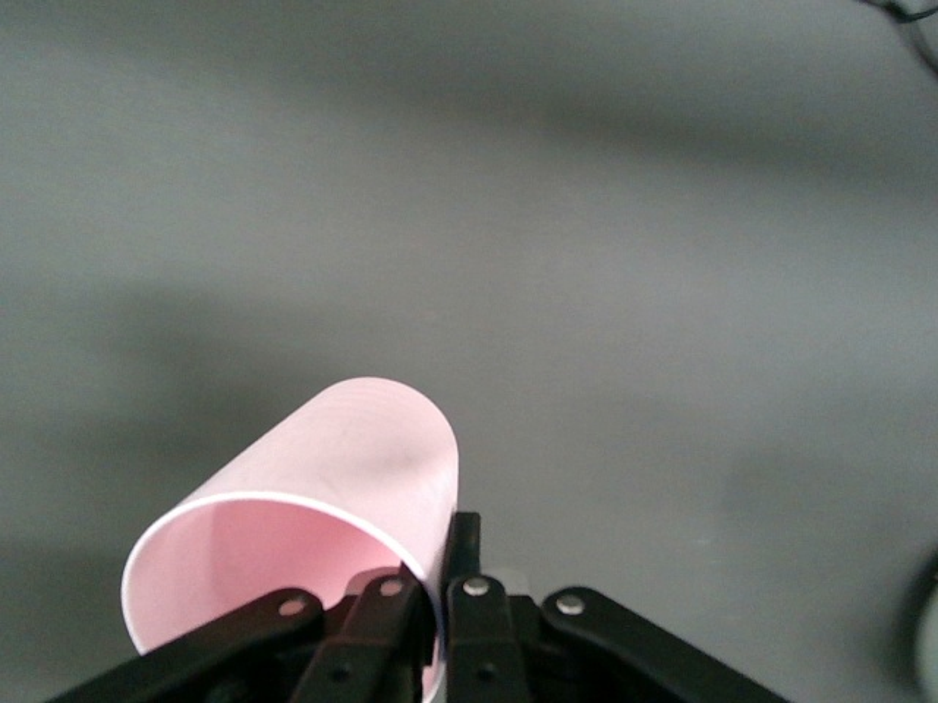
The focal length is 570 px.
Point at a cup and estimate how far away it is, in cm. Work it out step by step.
Location: (343, 494)
Endpoints: (181, 502), (443, 545)
Span in pixels = √((443 - 181)² + (545 - 502)²) = 266 px
True span ≈ 6.6 cm
Distance = focal length × true span / span in pixels = 570 × 6.6 / 266 = 14.1 cm
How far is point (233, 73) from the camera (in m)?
0.394
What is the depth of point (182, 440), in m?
0.455
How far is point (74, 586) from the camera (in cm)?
48.2
